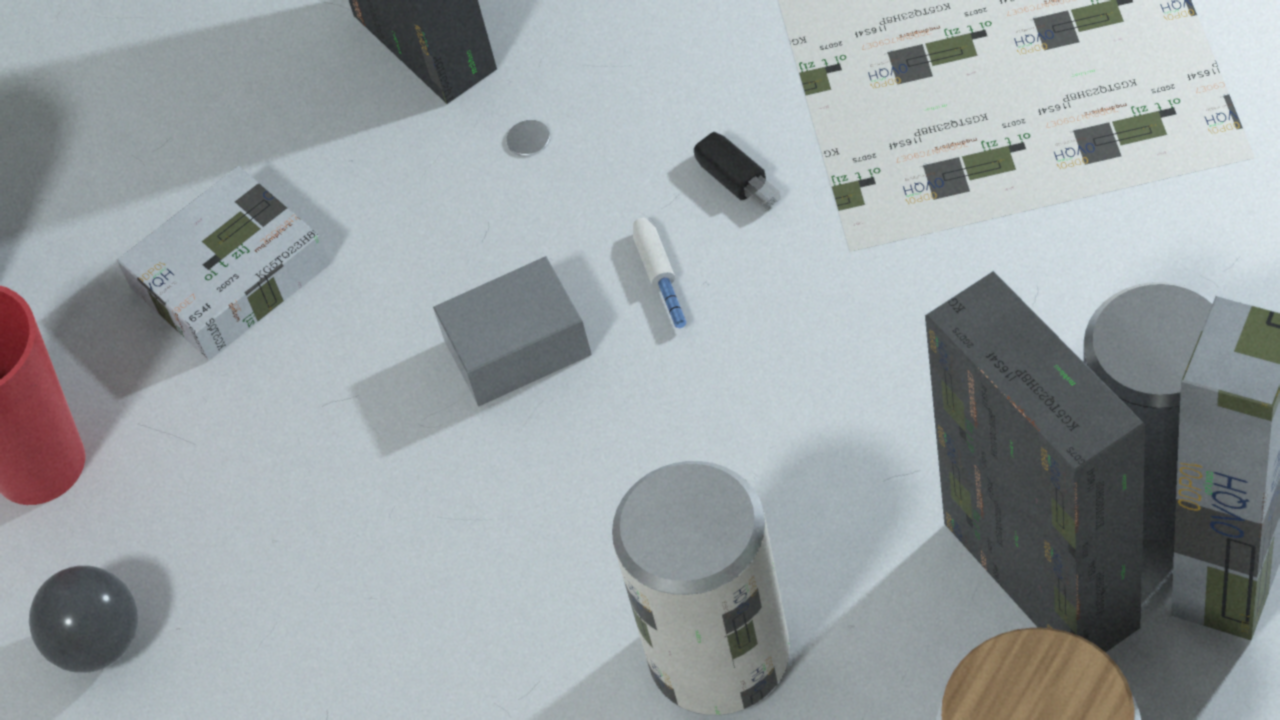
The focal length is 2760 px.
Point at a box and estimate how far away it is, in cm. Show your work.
Position in the image: (224, 262)
Opposite edges: (158, 313), (289, 209)
Size in pixels = sqrt((289 - 158)^2 + (313 - 209)^2) = 167 px
Actual size: about 8.6 cm
Distance = focal length * actual size / size in pixels = 2760 * 8.6 / 167 = 142.1 cm
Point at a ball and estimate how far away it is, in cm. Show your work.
Position in the image: (83, 619)
Opposite edges: (29, 619), (137, 619)
Size in pixels = 137 - 29 = 108 px
Actual size: about 5.0 cm
Distance = focal length * actual size / size in pixels = 2760 * 5.0 / 108 = 127.8 cm
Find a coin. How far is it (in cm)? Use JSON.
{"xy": [528, 138], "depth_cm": 146.6}
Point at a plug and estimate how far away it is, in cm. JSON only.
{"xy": [657, 267], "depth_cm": 139.4}
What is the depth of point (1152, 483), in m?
1.235
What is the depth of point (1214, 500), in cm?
116.1
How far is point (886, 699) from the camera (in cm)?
125.5
